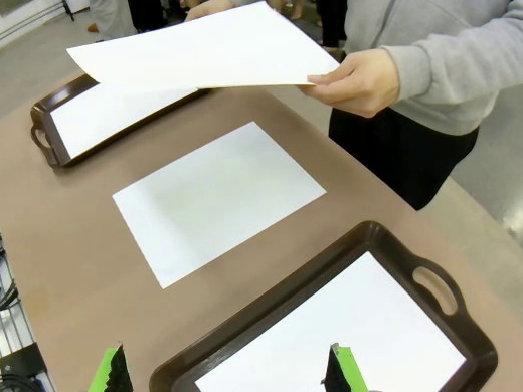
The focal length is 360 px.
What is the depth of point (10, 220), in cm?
61.6
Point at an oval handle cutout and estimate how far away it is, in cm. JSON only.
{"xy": [423, 276], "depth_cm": 45.7}
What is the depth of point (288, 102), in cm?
199.6
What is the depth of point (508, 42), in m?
0.32
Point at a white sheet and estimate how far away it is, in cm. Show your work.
Pixel: (227, 191)
Opposite edges: (136, 242), (287, 155)
Size in pixels = sqrt((287 - 136)^2 + (242 - 155)^2) = 174 px
Real size: about 29.1 cm
Distance from the camera = focal length * real size / size in pixels = 360 * 29.1 / 174 = 60.2 cm
